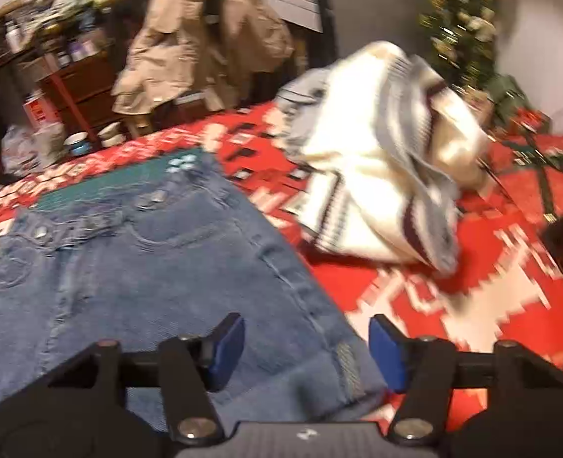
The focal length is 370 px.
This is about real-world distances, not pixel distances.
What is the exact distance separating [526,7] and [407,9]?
1.892 ft

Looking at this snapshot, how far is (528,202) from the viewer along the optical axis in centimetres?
62.8

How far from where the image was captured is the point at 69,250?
14.23 inches

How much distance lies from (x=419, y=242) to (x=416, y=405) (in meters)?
0.177

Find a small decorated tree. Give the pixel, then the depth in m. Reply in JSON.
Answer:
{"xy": [464, 20], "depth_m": 1.028}

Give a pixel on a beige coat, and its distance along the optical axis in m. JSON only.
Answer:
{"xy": [202, 29], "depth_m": 0.929}

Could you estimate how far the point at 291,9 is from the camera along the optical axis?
4.503ft

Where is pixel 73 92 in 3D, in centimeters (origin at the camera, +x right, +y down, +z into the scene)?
(-113.4, -72.7, 165.9)

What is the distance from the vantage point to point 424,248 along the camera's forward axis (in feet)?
0.733

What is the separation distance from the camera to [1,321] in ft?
1.012

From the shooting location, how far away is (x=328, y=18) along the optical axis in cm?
136.2

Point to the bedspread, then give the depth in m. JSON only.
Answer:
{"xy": [494, 302], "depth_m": 0.226}

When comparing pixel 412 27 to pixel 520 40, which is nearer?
pixel 520 40

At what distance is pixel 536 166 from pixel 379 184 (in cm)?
66.4

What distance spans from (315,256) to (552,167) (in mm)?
710

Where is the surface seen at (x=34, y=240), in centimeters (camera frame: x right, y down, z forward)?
(-31.7, 1.4, 39.4)

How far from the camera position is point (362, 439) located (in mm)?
53

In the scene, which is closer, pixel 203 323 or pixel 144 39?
pixel 203 323

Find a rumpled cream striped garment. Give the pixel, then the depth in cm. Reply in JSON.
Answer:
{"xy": [385, 183], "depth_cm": 27.1}

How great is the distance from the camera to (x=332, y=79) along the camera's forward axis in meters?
0.384
